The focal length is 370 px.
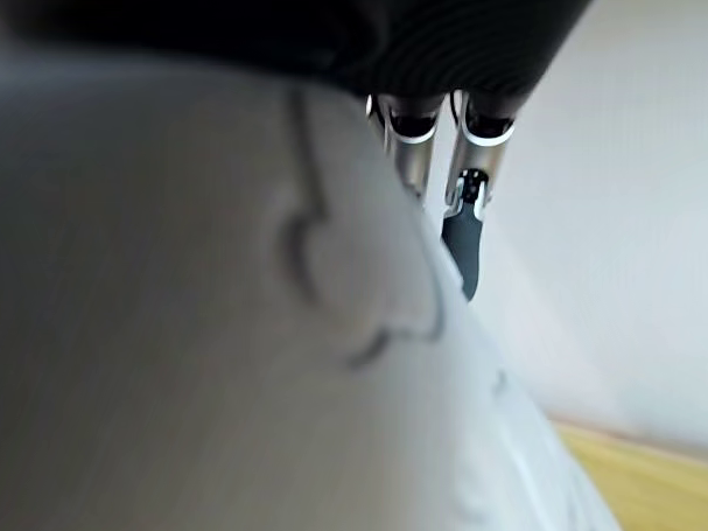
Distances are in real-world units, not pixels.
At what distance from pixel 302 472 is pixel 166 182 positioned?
68 millimetres

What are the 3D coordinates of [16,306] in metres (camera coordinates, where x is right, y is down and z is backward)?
(-0.060, 0.007, -0.061)

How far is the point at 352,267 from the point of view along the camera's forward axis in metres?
0.07

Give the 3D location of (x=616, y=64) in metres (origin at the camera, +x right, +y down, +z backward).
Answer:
(0.140, -0.107, -0.211)

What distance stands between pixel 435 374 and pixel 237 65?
80mm

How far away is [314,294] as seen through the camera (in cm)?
5.9

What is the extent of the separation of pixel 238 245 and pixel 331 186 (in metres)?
0.03

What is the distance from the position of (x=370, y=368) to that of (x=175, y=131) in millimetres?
53

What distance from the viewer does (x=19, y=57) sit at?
0.198ft

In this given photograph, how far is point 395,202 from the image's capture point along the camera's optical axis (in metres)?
0.11

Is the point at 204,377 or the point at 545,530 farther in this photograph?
the point at 545,530

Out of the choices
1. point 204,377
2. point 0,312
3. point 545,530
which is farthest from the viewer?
point 545,530

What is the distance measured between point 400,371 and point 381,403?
0.01 metres

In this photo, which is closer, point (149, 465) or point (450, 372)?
point (149, 465)

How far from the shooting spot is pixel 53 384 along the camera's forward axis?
67 millimetres

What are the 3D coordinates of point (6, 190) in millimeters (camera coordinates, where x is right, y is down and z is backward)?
(-51, -11, -51)

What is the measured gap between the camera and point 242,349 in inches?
2.13

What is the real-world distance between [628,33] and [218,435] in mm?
267

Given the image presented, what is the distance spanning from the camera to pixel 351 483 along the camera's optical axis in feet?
0.28

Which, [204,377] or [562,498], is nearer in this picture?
[204,377]

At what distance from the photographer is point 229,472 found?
0.07 meters

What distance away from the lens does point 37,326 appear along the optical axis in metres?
0.06

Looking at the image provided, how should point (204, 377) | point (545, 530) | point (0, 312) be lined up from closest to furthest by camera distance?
point (204, 377), point (0, 312), point (545, 530)
